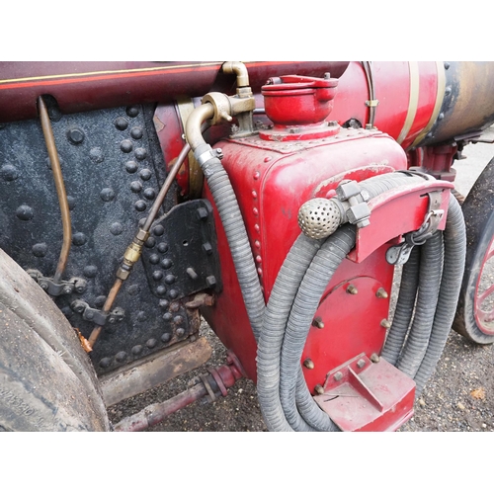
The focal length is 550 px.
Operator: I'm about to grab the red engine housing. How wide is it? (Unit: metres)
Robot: I'd put it at 0.43 m.
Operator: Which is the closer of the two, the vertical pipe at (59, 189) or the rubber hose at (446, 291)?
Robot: I'd say the vertical pipe.
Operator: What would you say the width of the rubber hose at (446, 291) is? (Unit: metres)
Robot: 0.05 m or so.
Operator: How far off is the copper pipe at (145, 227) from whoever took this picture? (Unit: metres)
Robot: 1.46 m or so.
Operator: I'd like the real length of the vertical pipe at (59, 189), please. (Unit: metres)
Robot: I make the vertical pipe at (59, 189) about 0.45 m.
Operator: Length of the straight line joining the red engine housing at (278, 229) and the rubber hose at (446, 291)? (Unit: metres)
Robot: I get 0.64 m.
